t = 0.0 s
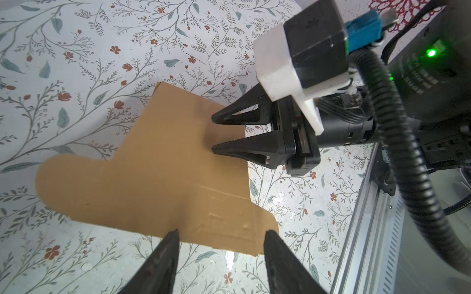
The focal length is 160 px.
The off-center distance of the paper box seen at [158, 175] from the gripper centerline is 5.8 cm left.
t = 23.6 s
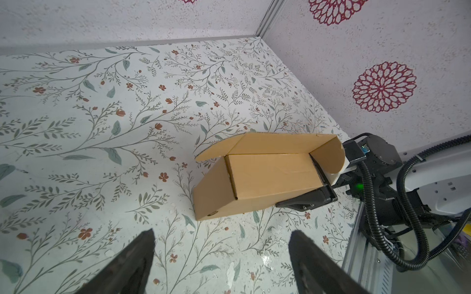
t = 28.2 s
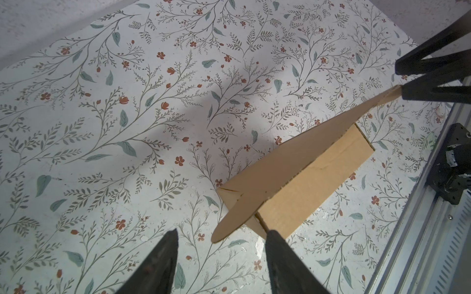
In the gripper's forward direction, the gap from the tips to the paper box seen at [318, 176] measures 6.8 cm.
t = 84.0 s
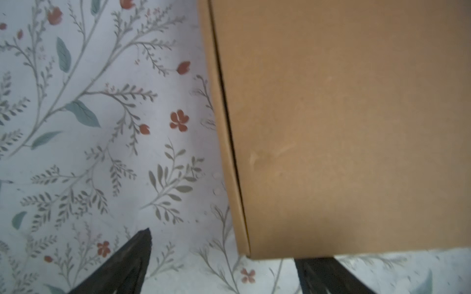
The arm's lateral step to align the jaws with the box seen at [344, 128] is 4.9 cm right.
